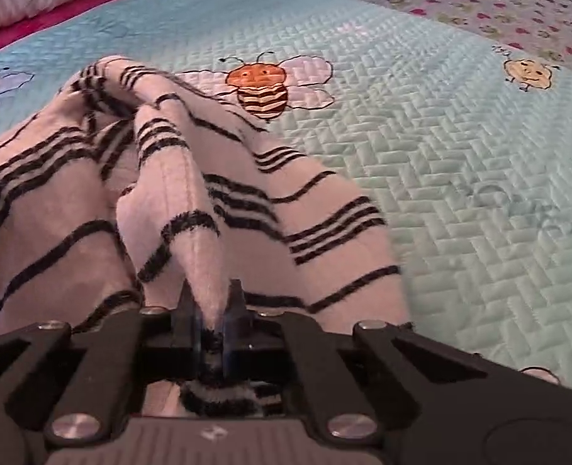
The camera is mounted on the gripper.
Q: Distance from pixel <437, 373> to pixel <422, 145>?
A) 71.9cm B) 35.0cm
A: B) 35.0cm
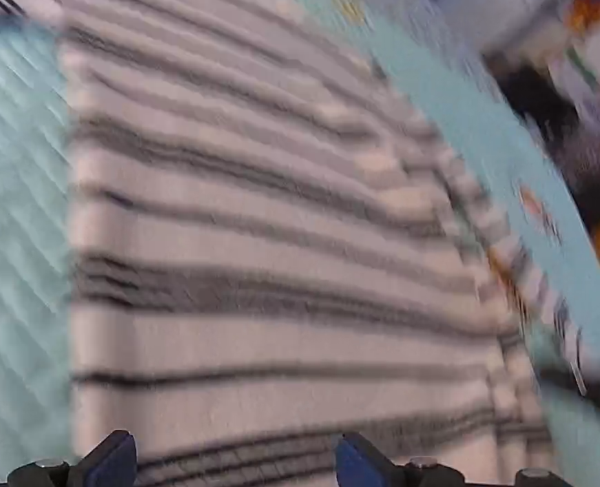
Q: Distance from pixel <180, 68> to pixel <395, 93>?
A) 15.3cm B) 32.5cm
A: B) 32.5cm
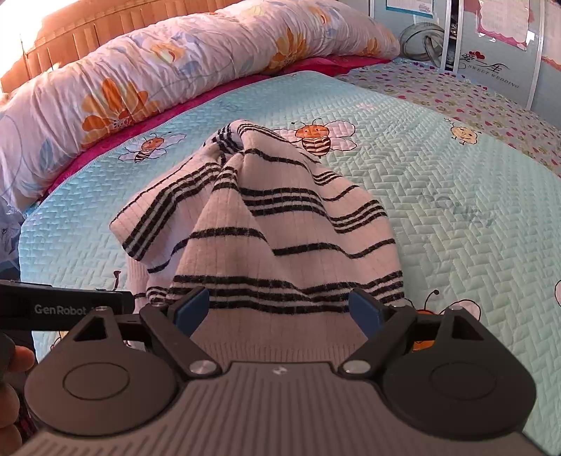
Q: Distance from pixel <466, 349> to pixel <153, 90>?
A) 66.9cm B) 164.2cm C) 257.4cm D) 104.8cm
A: A) 66.9cm
